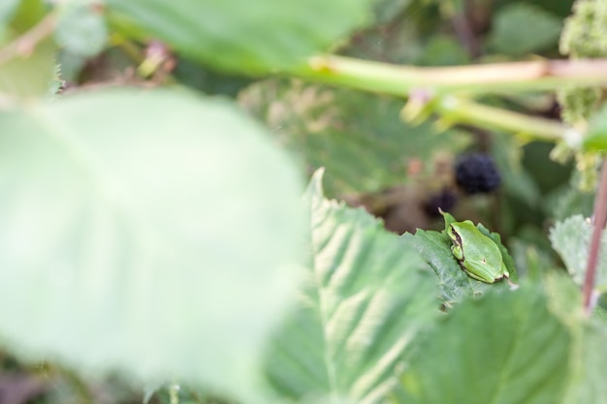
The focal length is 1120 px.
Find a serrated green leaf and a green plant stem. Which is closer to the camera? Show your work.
Serrated green leaf: at (446, 267), depth ≈ 48.6 cm
Green plant stem: at (501, 119), depth ≈ 39.0 cm
Depths: 39.0 < 48.6
Closer to the camera: green plant stem
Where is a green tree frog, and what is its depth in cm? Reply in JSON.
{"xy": [476, 252], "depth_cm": 48.5}
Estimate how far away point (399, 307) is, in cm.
40.7
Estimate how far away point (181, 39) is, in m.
0.336
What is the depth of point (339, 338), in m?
0.407
